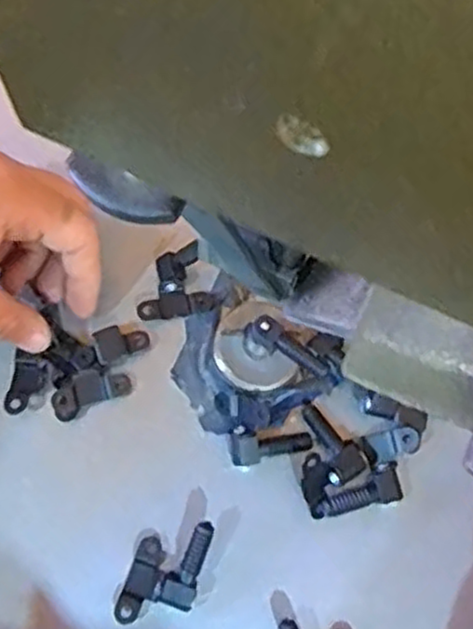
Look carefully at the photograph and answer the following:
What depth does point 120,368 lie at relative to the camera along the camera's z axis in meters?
0.335

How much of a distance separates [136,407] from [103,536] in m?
0.057

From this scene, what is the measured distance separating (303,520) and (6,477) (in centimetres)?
13.1

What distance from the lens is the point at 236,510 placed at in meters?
0.323

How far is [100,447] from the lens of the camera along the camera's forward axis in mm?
333

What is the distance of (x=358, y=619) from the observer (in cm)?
31.3

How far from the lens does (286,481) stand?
1.073 ft

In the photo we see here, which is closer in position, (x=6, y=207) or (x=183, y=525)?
(x=6, y=207)

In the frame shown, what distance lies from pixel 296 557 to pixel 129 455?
3.35 inches

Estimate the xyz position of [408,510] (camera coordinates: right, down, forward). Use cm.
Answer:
(7.5, 8.5, 32.3)

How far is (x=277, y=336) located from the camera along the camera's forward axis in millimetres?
299

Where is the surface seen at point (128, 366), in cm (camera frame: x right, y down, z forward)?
(-4.9, 2.3, 33.6)

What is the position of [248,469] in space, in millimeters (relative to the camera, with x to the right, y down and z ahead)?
(5, 68, 327)

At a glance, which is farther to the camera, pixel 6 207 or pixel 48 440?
pixel 48 440

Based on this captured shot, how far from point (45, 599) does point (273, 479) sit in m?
0.107

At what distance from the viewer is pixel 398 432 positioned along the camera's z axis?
326mm

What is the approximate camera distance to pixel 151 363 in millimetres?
342

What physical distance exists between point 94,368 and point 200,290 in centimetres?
6.1

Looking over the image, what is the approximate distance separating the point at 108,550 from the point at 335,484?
0.101 m

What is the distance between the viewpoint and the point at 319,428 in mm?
328

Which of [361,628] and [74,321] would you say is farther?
[74,321]
